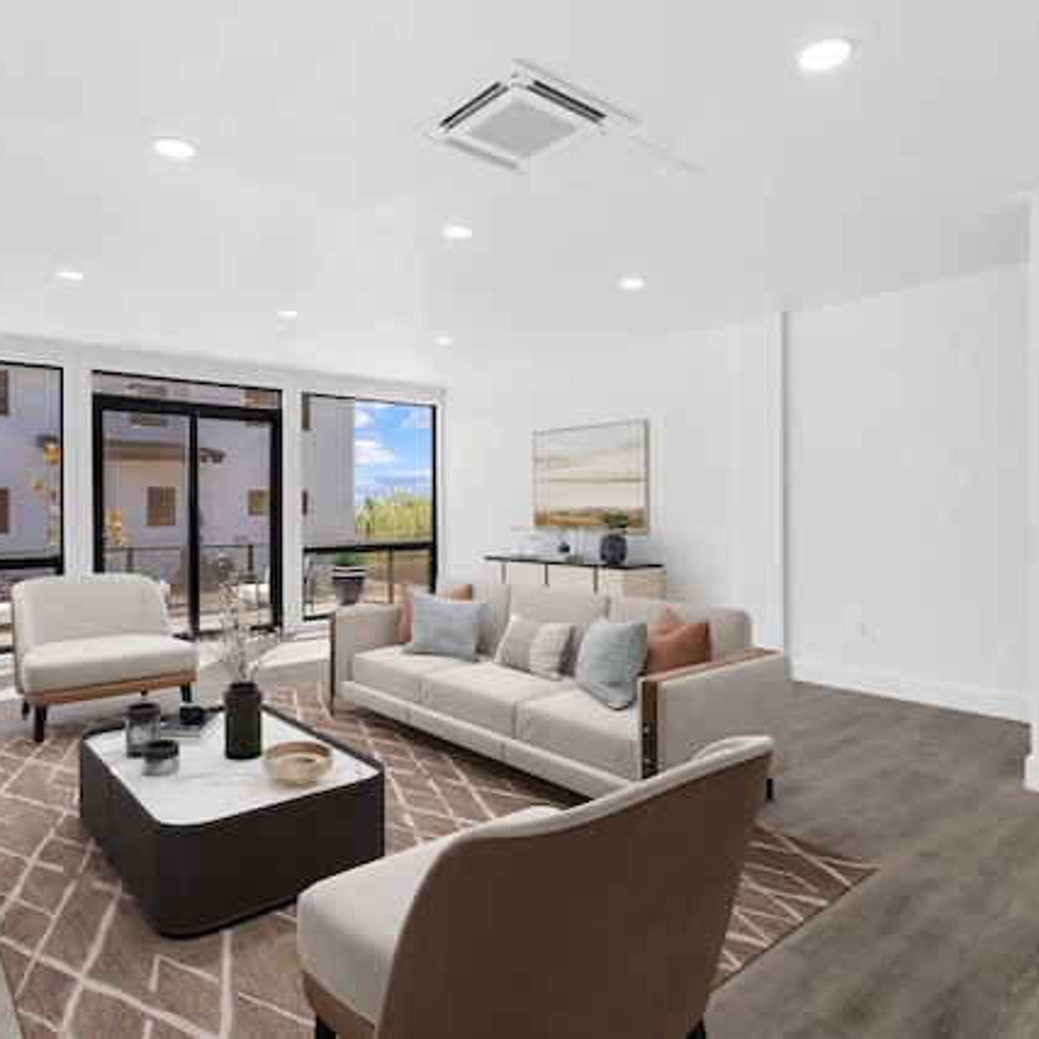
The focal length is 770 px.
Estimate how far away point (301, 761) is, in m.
2.576
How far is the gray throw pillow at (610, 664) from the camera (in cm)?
326.6
